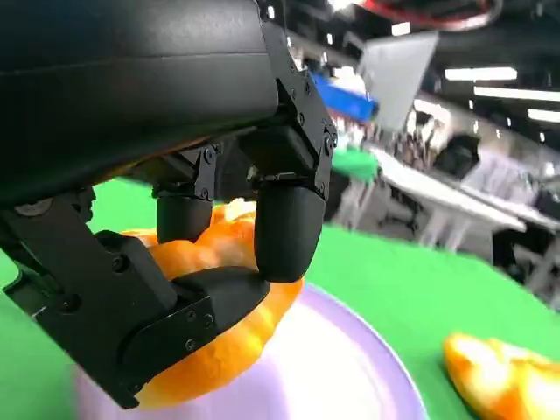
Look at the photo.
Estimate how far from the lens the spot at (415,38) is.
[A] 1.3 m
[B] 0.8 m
[A] 1.3 m
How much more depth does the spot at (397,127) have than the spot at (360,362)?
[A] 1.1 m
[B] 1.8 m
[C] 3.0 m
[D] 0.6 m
[A] 1.1 m
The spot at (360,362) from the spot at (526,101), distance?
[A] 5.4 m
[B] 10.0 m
[A] 5.4 m
